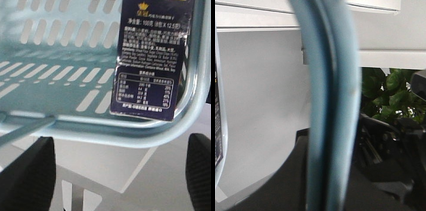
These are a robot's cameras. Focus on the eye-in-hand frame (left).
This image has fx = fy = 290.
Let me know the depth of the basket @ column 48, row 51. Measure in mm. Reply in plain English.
From the viewpoint of this photo, the basket @ column 48, row 51 is 358 mm away.
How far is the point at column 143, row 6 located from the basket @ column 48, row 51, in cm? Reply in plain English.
The point at column 143, row 6 and the basket @ column 48, row 51 are 20.6 cm apart.
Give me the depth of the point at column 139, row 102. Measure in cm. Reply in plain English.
Measured from the camera, the point at column 139, row 102 is 19.4 cm away.
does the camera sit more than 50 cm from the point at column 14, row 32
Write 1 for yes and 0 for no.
0
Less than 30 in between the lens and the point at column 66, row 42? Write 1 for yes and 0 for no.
1
